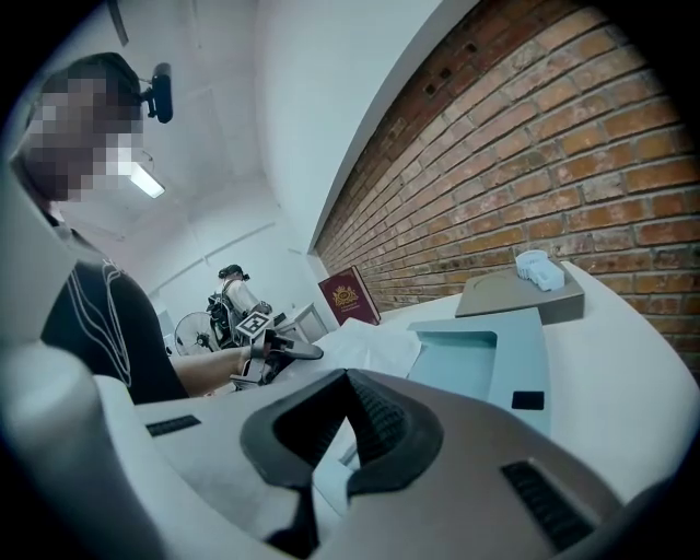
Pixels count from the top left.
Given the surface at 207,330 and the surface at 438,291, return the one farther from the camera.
surface at 207,330
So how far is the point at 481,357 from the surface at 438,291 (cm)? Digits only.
59
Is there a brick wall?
Yes, on the right.
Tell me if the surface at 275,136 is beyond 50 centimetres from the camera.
yes
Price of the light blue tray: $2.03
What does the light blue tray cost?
It costs $2.03.
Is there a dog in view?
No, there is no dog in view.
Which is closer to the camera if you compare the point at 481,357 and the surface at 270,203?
point at 481,357
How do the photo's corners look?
They are dark, as the wide fisheye view fades to black there.
